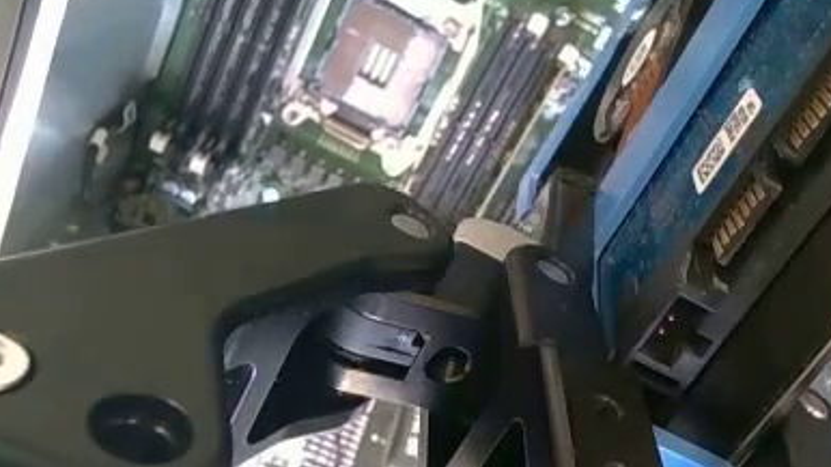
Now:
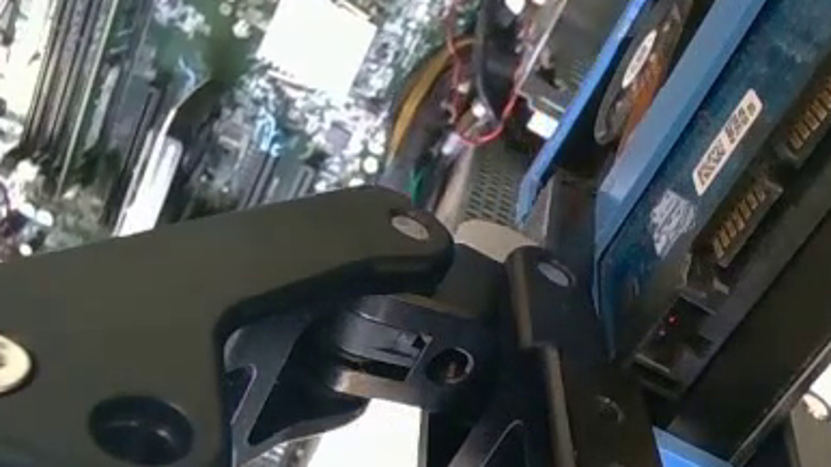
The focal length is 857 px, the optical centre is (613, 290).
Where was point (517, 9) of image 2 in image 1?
out of view
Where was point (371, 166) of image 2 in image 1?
hidden
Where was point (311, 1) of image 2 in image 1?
hidden
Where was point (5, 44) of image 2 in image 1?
[392, 145]
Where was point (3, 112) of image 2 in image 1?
hidden
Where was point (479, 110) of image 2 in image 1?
out of view
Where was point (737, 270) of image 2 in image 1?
moved
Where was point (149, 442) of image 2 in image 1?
on the gripper
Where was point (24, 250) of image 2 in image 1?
hidden
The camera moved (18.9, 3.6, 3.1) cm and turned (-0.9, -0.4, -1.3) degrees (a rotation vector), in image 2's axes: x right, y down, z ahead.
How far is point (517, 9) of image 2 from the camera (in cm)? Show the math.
Same point in image 1: out of view, so can't triangulate
Depth ≈ 35.9 cm
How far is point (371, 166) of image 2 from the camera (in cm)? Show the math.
Same point in image 1: hidden, so can't triangulate
Depth ≈ 45.5 cm
